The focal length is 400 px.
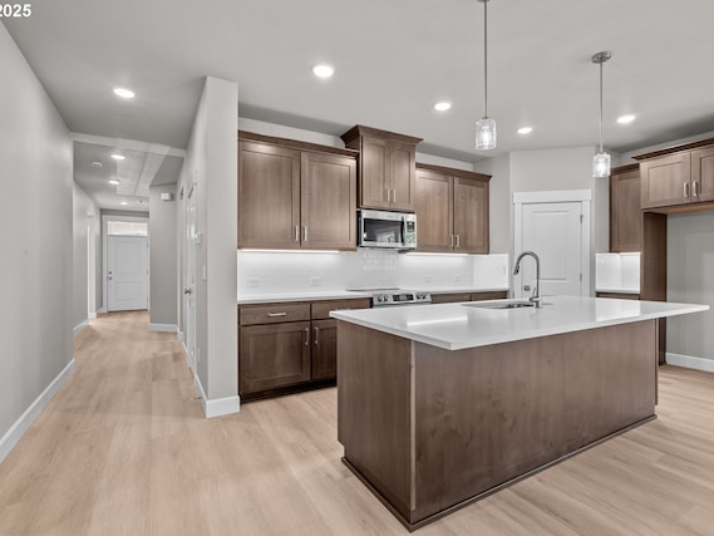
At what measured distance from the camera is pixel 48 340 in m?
3.58

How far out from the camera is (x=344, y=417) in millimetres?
2373

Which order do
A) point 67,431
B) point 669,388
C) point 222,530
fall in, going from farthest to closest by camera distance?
point 669,388, point 67,431, point 222,530

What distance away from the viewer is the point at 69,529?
6.06 ft

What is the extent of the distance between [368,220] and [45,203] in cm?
288

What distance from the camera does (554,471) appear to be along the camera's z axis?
2.23 m

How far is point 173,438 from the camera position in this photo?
282 centimetres

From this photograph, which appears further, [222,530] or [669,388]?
[669,388]

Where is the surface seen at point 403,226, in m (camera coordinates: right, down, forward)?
(0.54, -0.48, 4.59)

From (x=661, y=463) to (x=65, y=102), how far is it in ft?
17.6

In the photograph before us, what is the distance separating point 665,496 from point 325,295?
2854mm

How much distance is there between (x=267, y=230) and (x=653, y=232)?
14.2 ft

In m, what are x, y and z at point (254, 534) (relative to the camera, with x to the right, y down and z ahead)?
(-0.45, 1.16, 1.78)

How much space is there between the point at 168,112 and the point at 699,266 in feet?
19.3

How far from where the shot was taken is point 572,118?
3991mm

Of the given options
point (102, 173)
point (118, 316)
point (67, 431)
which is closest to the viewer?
point (67, 431)

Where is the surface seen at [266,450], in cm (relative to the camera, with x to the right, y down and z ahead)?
(-58, 117, 260)

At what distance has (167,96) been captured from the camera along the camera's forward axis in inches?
141

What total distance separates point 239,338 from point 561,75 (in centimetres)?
340

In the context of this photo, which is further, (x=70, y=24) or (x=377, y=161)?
(x=377, y=161)

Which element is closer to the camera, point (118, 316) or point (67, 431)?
point (67, 431)

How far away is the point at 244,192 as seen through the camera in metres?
3.71

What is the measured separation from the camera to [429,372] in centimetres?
183
